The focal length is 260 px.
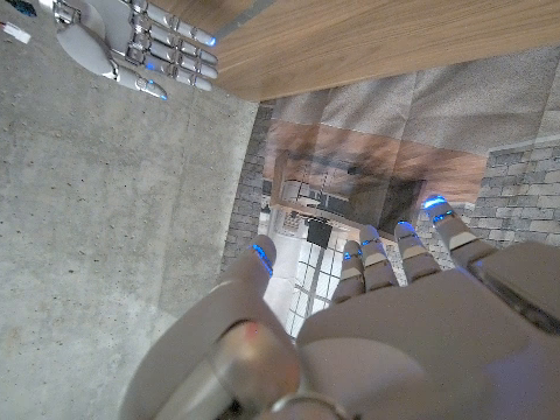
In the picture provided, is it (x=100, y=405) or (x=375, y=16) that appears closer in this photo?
(x=375, y=16)

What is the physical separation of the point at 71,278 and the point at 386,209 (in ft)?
2.669

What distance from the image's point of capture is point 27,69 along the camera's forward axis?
2.158ft

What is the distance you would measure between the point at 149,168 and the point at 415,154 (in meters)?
0.717

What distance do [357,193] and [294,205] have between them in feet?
0.604

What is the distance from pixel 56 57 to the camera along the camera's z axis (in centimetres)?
67.9

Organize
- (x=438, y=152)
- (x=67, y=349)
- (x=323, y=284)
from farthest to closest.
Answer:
(x=67, y=349) → (x=323, y=284) → (x=438, y=152)

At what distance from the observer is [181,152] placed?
0.856 metres

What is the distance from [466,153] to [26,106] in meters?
0.916

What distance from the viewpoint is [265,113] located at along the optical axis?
886 mm

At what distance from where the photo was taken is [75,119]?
71.1 centimetres

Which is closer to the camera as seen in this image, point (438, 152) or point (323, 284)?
point (438, 152)

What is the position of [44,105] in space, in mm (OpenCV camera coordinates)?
(-524, -215, 680)

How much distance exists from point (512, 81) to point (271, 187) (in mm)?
603

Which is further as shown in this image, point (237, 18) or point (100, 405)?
point (100, 405)

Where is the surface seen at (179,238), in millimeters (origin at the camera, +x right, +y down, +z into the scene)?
(-320, 88, 894)

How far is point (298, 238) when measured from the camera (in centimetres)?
70.3

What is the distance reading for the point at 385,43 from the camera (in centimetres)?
43.8

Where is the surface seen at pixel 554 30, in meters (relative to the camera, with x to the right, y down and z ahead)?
(0.360, -0.217, 0.302)

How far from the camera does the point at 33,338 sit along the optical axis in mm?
728

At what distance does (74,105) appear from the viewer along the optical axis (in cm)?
70.7

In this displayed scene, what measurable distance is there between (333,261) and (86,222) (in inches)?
25.49

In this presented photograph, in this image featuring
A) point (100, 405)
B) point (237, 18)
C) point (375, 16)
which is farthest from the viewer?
point (100, 405)
